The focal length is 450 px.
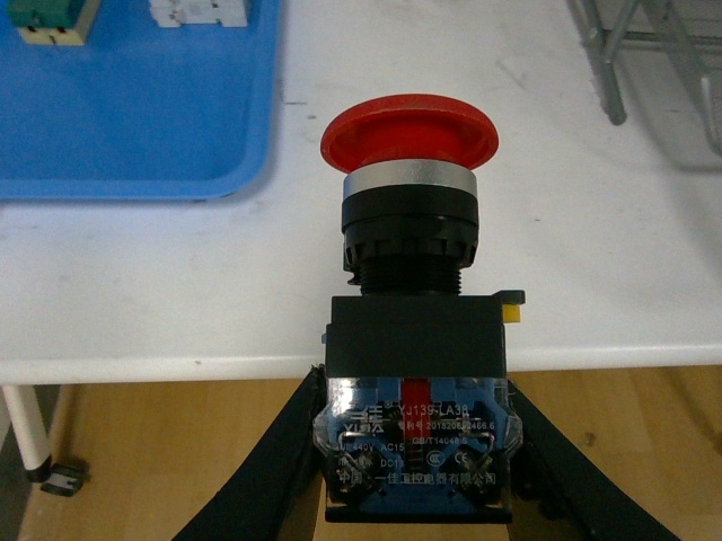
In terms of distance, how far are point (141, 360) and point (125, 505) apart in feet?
2.800

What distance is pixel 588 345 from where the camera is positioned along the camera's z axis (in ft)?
0.907

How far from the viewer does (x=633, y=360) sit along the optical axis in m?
0.277

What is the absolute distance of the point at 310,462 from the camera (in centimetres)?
7.5

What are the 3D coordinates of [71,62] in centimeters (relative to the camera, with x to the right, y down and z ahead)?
(-23.4, -17.4, 36.2)

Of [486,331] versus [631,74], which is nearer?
[486,331]

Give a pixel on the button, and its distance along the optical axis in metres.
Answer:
(408, 203), 0.083 metres

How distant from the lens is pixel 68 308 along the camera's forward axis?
0.884 feet

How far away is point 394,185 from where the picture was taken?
8.4 cm

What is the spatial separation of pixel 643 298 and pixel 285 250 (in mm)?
237

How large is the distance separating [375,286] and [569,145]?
32.9 centimetres

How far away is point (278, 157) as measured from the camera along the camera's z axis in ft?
1.089

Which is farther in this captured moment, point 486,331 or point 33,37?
point 33,37

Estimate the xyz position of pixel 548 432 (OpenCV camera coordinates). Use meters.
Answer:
(0.033, 0.027, 0.079)

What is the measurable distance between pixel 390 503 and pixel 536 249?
0.868 feet

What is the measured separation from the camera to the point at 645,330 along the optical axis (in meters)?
0.283

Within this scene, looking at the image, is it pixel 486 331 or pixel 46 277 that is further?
pixel 46 277

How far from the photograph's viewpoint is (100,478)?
36.58 inches
